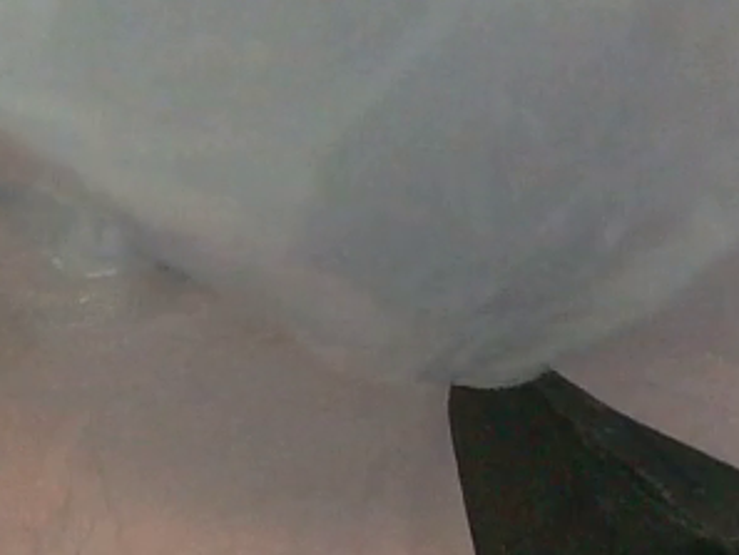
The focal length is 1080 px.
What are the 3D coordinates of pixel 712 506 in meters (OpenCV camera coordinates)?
(0.026, 0.018, 0.088)

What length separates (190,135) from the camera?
200 millimetres

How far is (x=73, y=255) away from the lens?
0.611 feet

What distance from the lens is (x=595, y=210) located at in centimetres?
19.5

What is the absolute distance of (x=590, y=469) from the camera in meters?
0.098

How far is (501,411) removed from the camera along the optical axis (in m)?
0.126

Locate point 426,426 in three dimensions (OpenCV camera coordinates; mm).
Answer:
(9, 24, 182)

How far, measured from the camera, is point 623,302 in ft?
0.635

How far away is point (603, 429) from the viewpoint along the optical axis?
0.107 meters

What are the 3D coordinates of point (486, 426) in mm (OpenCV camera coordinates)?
(13, 18, 132)

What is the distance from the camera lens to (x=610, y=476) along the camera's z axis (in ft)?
0.312

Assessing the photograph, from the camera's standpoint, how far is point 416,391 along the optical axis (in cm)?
18.5
